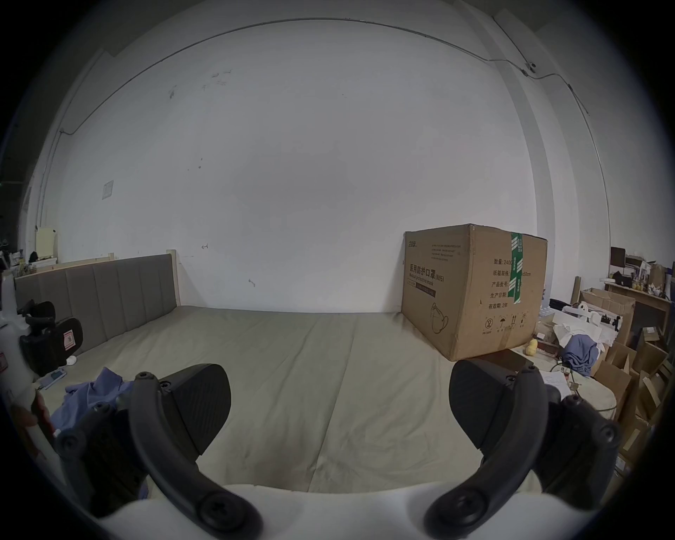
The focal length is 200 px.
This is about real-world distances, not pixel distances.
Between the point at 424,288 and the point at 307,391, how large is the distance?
0.70 m

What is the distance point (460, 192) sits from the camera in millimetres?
1141

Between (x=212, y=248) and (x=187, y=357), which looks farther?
(x=212, y=248)

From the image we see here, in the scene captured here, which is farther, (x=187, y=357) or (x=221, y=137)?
(x=221, y=137)

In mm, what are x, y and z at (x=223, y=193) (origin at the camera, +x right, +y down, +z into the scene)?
(-717, -487, 1069)

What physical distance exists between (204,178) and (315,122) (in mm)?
808

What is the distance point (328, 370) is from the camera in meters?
0.59

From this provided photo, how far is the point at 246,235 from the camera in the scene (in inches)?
43.86

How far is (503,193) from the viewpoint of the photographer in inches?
45.91

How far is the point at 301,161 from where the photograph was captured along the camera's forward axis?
42.32 inches

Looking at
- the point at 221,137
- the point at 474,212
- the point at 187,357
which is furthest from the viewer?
the point at 474,212

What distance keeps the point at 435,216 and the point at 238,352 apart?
4.258ft

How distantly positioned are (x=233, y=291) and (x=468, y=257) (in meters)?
1.25

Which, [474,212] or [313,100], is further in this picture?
[474,212]

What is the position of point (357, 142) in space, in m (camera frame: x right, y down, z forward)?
(0.126, -0.795, 1.073)

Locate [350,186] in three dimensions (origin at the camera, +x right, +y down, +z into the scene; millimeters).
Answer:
(80, -497, 1110)

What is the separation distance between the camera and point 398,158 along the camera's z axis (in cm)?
109.7

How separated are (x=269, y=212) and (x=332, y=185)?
0.40 meters

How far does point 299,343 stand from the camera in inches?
30.25

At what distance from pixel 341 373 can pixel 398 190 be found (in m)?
1.04

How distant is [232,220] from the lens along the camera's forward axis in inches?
43.16

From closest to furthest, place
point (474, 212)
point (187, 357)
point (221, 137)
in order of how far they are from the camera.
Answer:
point (187, 357) → point (221, 137) → point (474, 212)

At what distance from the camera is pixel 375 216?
1.14 meters
